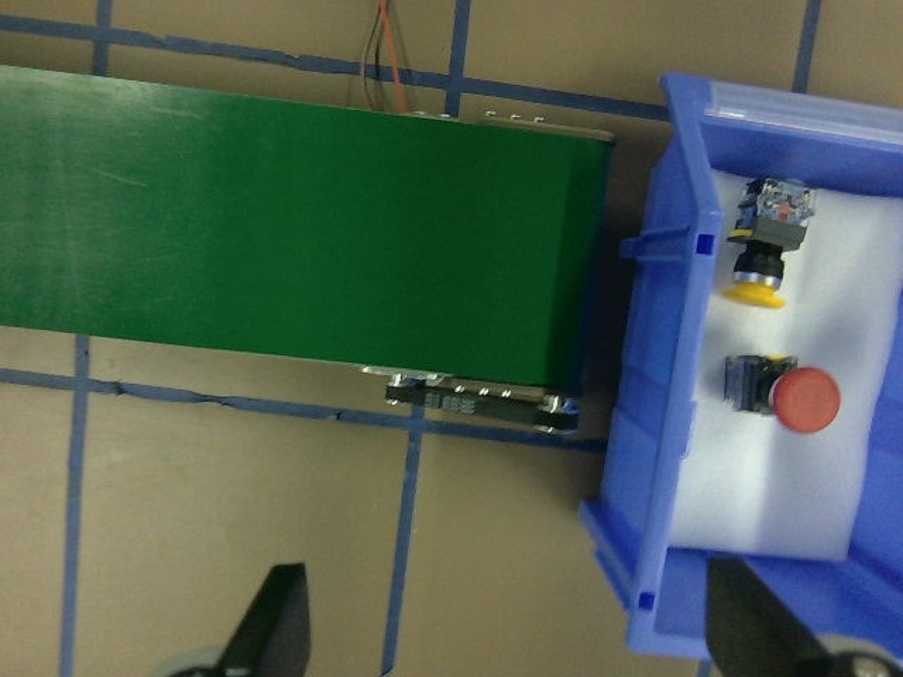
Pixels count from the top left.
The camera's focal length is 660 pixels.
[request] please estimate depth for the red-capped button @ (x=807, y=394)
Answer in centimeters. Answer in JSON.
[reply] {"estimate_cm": 36.6}
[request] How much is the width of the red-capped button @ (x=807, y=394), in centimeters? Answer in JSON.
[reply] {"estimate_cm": 3.8}
